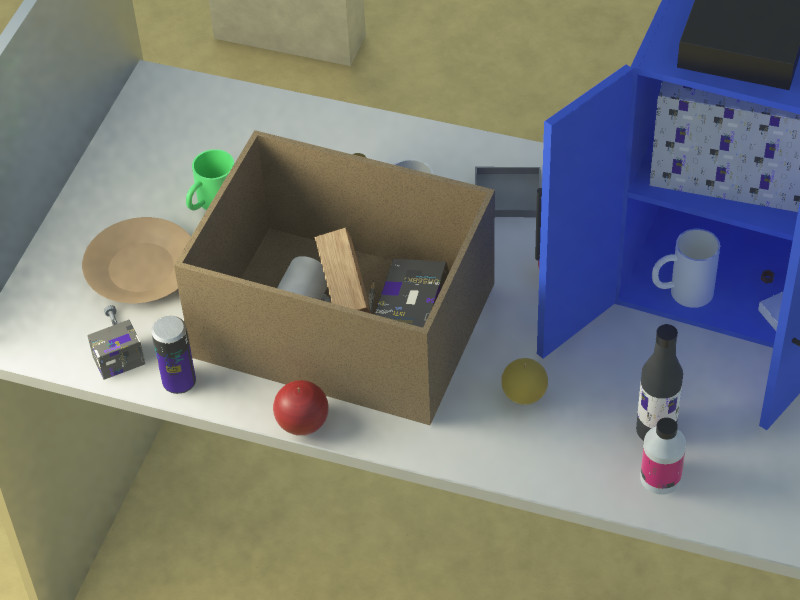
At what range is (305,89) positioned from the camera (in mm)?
4658

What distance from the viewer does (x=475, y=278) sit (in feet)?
9.701

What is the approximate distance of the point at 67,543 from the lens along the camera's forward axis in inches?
143.68

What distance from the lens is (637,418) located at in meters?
2.878

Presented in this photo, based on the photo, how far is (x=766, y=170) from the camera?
9.108 ft

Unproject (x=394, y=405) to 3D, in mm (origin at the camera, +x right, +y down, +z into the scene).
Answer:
(-8, 160, 2913)

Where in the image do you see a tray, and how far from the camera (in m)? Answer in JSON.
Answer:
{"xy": [511, 189], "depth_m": 3.226}

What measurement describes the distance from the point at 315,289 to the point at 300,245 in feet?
0.548

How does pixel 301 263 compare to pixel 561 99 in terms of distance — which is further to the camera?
pixel 561 99

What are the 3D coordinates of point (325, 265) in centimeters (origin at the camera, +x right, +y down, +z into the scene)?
(-11.6, -5.4, 298.4)

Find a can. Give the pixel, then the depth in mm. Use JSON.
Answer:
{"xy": [173, 354], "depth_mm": 2895}

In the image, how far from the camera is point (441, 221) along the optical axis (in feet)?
9.891

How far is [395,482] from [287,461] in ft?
0.752

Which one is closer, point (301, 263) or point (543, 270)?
point (543, 270)

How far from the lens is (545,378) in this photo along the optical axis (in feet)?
9.539

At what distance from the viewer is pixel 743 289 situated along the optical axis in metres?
3.056

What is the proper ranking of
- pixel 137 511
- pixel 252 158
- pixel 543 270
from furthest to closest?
1. pixel 137 511
2. pixel 252 158
3. pixel 543 270

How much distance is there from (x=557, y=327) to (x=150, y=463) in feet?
4.207

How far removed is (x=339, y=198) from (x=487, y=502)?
1020 millimetres
